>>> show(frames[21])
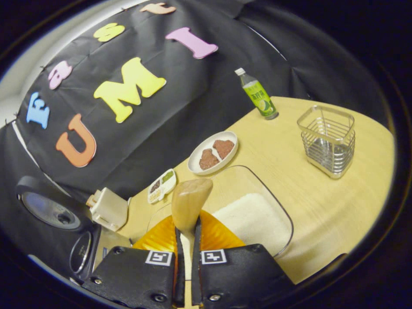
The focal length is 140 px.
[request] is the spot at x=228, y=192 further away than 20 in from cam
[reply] no
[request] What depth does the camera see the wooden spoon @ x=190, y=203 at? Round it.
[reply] 4 in
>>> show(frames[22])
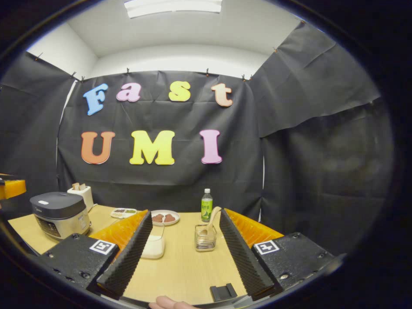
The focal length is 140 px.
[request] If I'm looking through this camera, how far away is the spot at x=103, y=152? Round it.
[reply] 35 in
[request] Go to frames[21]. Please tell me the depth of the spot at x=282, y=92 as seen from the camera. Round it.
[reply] 27 in
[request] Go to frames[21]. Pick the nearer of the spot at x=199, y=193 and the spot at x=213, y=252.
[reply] the spot at x=213, y=252
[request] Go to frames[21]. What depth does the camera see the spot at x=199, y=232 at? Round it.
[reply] 4 in
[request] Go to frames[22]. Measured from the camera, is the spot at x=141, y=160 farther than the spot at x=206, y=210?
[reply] yes
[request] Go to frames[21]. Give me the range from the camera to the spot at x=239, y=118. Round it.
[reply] 29 in
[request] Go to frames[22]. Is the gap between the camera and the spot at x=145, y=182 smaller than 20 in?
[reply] no
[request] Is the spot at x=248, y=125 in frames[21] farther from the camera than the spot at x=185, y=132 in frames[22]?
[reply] no
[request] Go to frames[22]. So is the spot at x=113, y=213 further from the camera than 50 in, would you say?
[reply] no
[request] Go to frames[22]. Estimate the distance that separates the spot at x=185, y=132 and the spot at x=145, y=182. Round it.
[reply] 22 in
